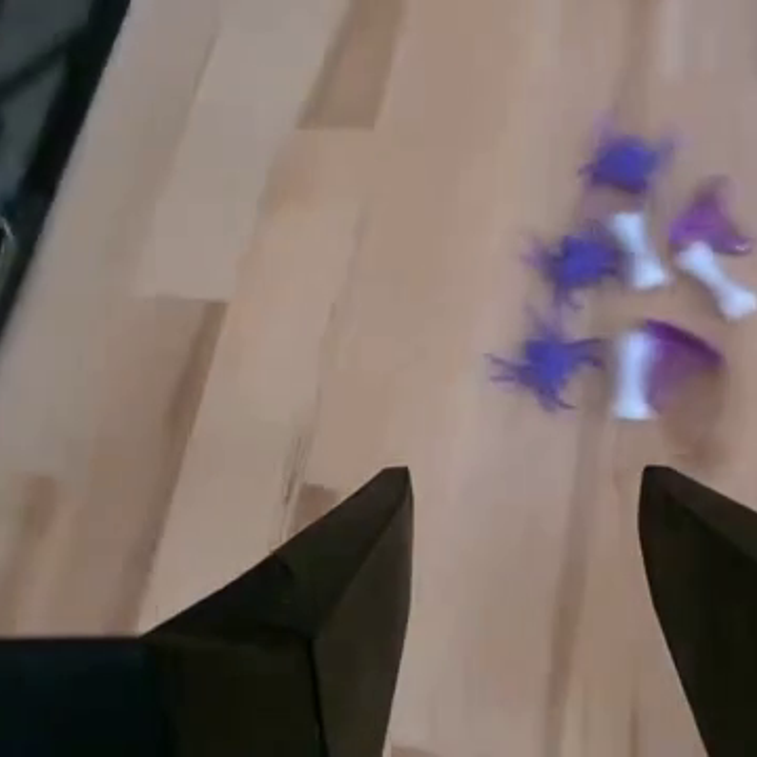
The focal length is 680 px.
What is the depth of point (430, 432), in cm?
20.0
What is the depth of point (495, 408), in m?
0.197
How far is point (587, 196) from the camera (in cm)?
21.1
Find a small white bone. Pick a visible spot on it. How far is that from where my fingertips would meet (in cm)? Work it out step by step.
Where the fingertips would meet: pixel (537, 494), depth ≈ 10.9 cm
Small white bone: pixel (737, 301), depth ≈ 19.0 cm
Ahead = object depth − fingertip depth = 19.0 − 10.9 = 8.1 cm
Right of the fingertips ≈ 6.4 cm
Down from the fingertips ≈ -4.0 cm
Total distance = √(ahead² + right² + down²) = √(8.1² + 6.4² + (-4.0)²) = 11.1 cm
